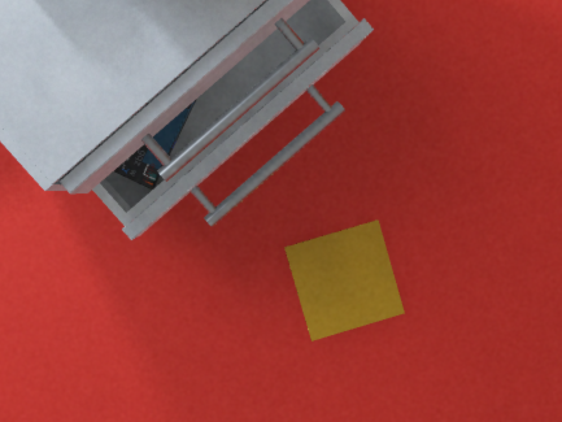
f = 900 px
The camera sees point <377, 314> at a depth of 922 mm.
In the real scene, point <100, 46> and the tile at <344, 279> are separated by 402 mm, point to point.
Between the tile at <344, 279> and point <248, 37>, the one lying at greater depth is the tile at <344, 279>.
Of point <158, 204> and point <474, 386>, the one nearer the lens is point <158, 204>.
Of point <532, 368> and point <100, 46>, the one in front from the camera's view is point <100, 46>.
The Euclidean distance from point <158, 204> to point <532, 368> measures 453 mm.
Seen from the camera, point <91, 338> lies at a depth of 906 mm.
